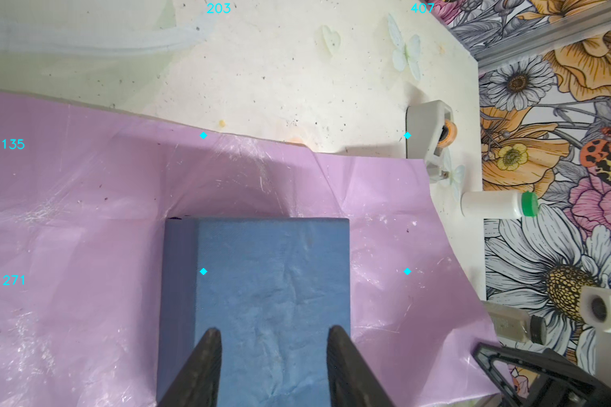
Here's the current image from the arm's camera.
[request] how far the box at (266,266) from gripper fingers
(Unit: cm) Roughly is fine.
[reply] 8cm.
